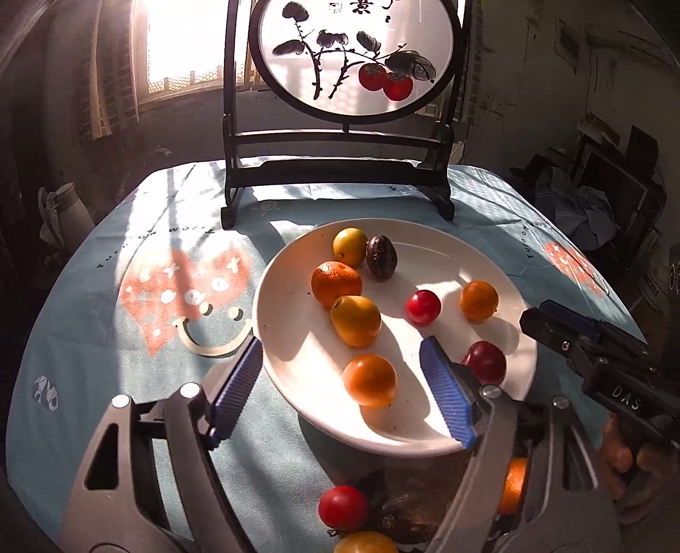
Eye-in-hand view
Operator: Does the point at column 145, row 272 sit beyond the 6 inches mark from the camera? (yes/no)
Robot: Yes.
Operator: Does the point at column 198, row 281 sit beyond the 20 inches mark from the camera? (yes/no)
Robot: No.
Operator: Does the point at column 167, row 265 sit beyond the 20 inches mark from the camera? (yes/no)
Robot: No.
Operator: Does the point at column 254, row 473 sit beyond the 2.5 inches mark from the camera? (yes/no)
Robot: Yes.
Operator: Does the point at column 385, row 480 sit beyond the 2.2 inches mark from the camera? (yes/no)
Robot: Yes.
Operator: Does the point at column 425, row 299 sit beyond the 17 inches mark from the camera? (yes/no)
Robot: No.
